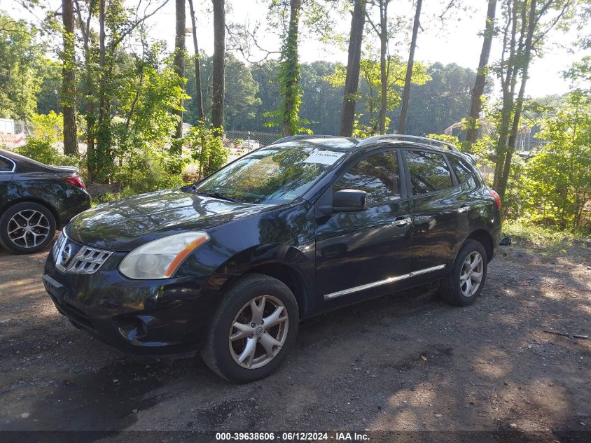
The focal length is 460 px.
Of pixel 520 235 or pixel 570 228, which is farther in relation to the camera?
pixel 570 228

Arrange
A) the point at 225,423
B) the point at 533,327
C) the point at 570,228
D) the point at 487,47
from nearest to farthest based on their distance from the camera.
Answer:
the point at 225,423 → the point at 533,327 → the point at 570,228 → the point at 487,47

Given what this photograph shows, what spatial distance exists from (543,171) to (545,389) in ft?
32.0

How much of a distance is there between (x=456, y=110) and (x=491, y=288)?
80316 mm

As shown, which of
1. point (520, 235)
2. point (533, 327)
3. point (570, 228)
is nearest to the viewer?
point (533, 327)

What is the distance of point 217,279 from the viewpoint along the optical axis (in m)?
2.93

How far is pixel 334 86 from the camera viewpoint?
20.0 m

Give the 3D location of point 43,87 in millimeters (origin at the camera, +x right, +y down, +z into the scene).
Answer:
(-34753, -18560, 62901)

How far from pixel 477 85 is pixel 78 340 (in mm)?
16167

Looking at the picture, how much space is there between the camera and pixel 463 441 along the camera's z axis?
2.68m

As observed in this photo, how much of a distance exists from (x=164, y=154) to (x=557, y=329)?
887 cm

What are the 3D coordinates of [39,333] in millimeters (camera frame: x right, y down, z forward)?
(-2176, 953, 3875)

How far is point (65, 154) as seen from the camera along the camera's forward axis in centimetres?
1160

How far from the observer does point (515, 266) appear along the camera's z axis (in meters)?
7.15

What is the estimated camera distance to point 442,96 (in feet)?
249

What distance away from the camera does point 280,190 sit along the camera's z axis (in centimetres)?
375

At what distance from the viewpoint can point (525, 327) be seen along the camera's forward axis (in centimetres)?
464

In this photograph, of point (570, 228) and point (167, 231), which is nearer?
point (167, 231)

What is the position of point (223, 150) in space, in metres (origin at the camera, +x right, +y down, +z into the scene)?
(-2.08, -2.05, 13.06)

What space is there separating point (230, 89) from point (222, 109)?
200 feet

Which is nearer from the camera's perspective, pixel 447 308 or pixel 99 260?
pixel 99 260

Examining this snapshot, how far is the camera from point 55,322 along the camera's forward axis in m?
4.11

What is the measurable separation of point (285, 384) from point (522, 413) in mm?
1593
